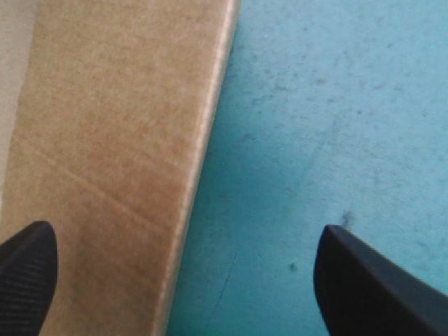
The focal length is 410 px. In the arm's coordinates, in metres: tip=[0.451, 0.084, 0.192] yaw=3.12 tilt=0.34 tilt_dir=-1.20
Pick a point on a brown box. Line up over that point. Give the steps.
Brown box: at (130, 47)
Spot straight below the gripper: (186, 252)
Error right in the image ≈ -0.021 m
Error up in the image ≈ 0.063 m
Image right, in the arm's axes = (cos(yaw), sin(yaw)) = (cos(3.12), sin(3.12)) = (-1.000, 0.022)
Image up, in the arm's axes = (-sin(yaw), cos(yaw)) = (-0.022, -1.000)
Move = error right · image right + error up · image up = -0.021 · (-1.000, 0.022) + 0.063 · (-0.022, -1.000) = (0.020, -0.063) m
Target = tip + move = (0.451, 0.084) + (0.020, -0.063) = (0.471, 0.021) m
Distance to move = √(0.020² + (-0.063)²) = 0.066 m
Lined up to begin with (within 0.02 m)? 0.066 ≥ 0.02, so no
